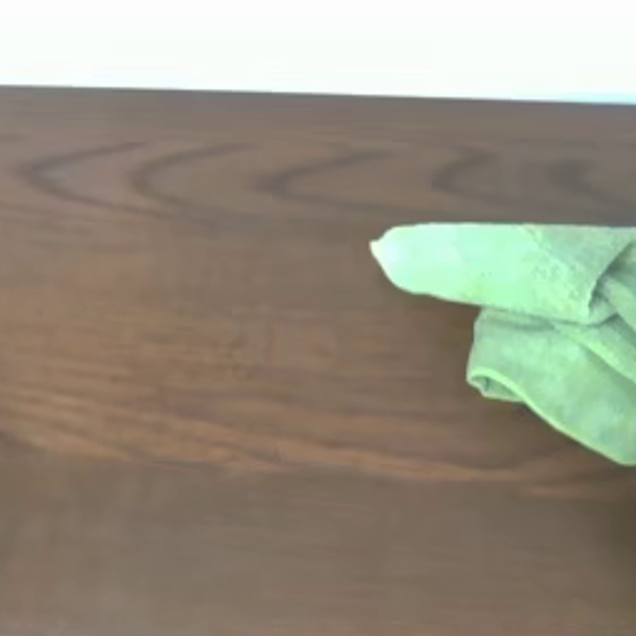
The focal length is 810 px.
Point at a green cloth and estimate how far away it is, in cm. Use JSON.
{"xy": [624, 310], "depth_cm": 51.4}
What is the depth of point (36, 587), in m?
0.499
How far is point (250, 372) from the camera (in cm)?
55.8
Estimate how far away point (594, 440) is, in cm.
50.9
